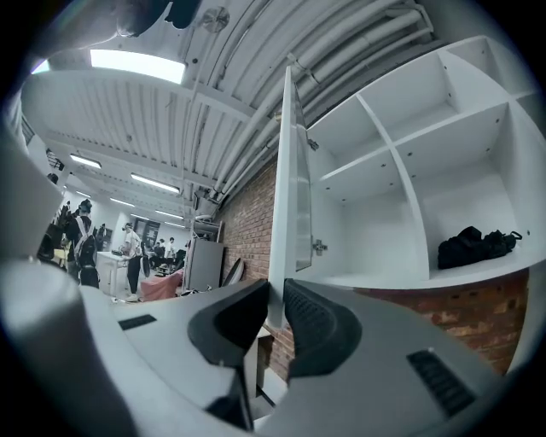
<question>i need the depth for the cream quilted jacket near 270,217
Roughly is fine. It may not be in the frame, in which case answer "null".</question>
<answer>null</answer>
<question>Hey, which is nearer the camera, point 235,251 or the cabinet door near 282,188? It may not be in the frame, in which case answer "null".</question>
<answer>The cabinet door near 282,188.</answer>
